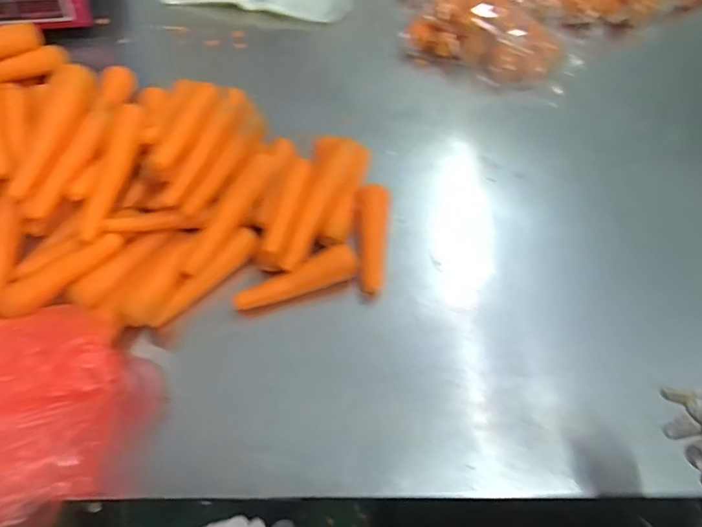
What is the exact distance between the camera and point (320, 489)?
0.554m

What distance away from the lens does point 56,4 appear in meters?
0.862

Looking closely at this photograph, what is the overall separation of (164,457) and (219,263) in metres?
0.227

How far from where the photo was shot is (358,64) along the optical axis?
927 millimetres

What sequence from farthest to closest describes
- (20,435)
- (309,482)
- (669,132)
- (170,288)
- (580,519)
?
(669,132) > (580,519) > (170,288) > (309,482) > (20,435)

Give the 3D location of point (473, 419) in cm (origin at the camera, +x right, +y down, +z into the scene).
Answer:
(14.1, 18.1, 59.6)

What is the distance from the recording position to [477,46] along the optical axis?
0.833 meters

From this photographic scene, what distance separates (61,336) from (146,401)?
4.51 inches

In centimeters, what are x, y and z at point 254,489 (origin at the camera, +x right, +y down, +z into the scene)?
(-10.3, 24.1, 55.1)

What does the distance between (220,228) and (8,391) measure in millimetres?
282

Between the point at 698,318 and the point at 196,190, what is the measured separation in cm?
73.6

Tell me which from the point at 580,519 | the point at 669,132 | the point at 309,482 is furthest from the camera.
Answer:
the point at 669,132

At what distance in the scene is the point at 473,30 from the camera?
0.829 meters

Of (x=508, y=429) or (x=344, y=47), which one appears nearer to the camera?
(x=508, y=429)

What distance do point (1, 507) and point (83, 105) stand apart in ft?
1.537

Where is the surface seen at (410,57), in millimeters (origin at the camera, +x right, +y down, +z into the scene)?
(99, -342, 855)

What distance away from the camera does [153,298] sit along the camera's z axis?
60.6 centimetres

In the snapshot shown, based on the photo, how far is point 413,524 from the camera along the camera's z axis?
1.163m

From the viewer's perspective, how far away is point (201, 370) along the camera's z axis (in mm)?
608

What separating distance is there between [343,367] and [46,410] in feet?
1.046

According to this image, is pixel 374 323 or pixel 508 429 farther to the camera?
pixel 374 323

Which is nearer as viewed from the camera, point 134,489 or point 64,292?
point 134,489

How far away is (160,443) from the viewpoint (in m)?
0.560
